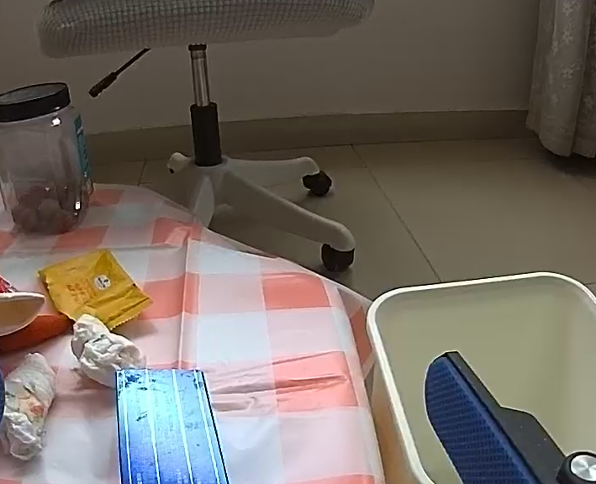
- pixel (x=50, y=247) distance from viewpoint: 50.8 centimetres
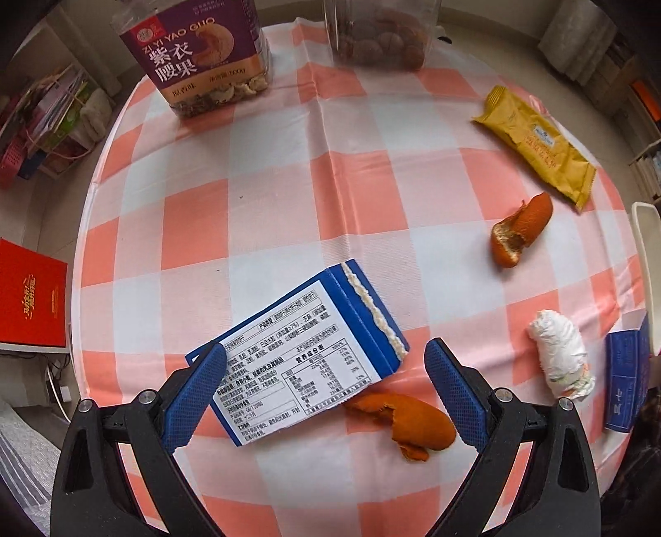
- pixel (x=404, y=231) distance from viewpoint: 14.0 centimetres
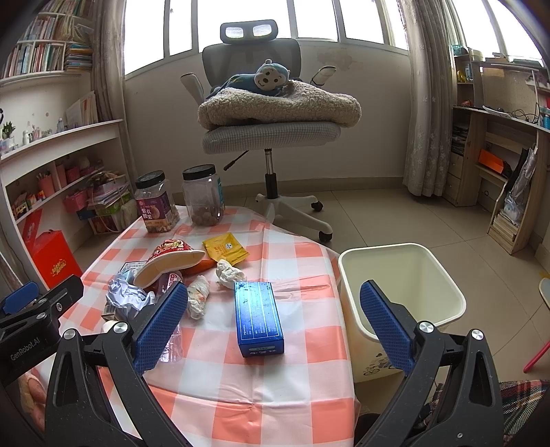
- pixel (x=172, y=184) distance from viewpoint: 138.8 centimetres
